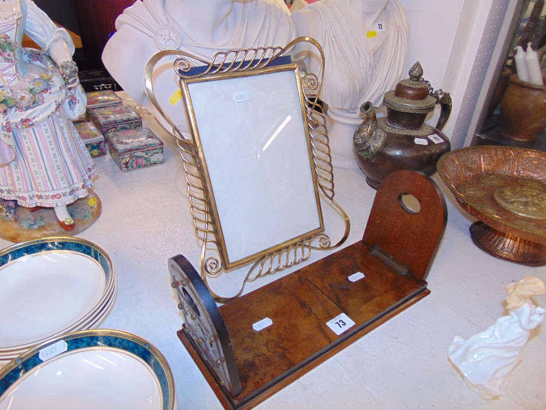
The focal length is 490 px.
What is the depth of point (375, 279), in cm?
60.3
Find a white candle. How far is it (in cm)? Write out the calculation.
Position in the image: (521, 64)
Endpoints: (518, 45), (524, 81)
Size in the image = √((524 - 518)² + (81 - 45)²) = 36 px
Real size ≈ 6.0 cm
Depth = focal length · real size / size in the image = 490 · 6.0 / 36 = 81.7 cm
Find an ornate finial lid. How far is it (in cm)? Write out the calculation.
Position in the image: (411, 93)
Endpoints: (393, 109), (425, 81)
Size in the image = √((425 - 393)² + (109 - 81)²) = 43 px
Real size ≈ 5.9 cm
Depth = focal length · real size / size in the image = 490 · 5.9 / 43 = 67.2 cm
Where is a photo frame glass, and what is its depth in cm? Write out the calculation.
Position in the image: (256, 159)
Endpoints: (239, 72), (272, 251)
Size in the image = √((272 - 239)² + (251 - 72)²) = 182 px
Real size ≈ 20.4 cm
Depth = focal length · real size / size in the image = 490 · 20.4 / 182 = 54.9 cm
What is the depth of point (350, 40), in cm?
77.9
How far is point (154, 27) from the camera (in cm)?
65.5
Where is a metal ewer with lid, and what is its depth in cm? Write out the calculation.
Position in the image: (403, 131)
Endpoints: (367, 181), (432, 88)
Size in the image = √((432 - 367)² + (181 - 88)²) = 113 px
Real size ≈ 16.5 cm
Depth = focal length · real size / size in the image = 490 · 16.5 / 113 = 71.5 cm
